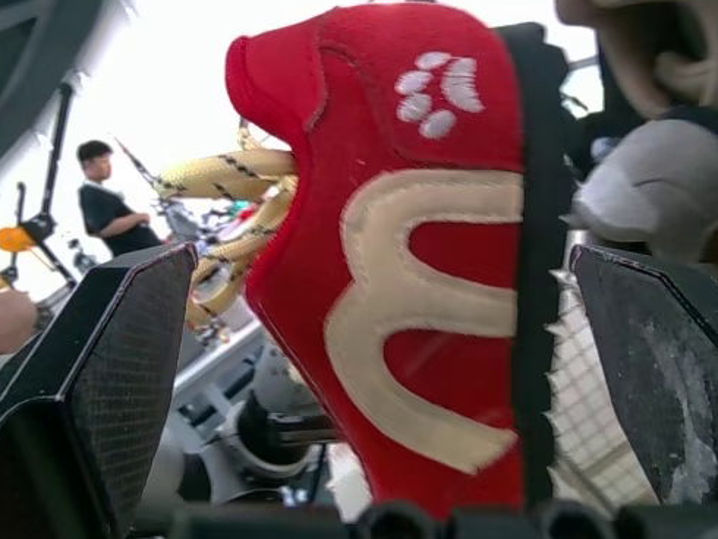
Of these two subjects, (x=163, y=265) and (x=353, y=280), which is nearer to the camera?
(x=163, y=265)

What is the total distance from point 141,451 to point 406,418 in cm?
6.7

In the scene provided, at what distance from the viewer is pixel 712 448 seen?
0.070 meters

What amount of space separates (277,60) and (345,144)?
24 millimetres

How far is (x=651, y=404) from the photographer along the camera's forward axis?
8.2 centimetres

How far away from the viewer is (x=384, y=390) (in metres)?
0.131

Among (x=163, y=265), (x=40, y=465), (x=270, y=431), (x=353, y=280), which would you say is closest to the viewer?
(x=40, y=465)

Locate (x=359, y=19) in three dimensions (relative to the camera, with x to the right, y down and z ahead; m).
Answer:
(0.000, -0.056, 0.125)

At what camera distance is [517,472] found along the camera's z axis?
0.131 m

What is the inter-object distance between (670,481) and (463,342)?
0.057 m

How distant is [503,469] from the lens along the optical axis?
0.131 metres

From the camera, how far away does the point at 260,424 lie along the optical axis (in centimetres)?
38.4

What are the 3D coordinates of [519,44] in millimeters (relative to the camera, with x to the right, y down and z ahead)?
(37, -52, 129)

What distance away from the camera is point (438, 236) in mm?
126

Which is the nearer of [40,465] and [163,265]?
[40,465]

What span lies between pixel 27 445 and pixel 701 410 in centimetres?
7.8

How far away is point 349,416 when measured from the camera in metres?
0.133

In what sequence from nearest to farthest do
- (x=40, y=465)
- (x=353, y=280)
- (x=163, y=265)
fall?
(x=40, y=465), (x=163, y=265), (x=353, y=280)

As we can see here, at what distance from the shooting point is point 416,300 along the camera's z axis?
5.02 inches

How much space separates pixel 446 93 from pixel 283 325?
2.47 inches

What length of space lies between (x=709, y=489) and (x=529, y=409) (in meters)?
0.061

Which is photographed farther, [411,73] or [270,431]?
[270,431]

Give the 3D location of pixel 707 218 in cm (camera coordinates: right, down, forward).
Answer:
(12.4, -1.8, 20.5)
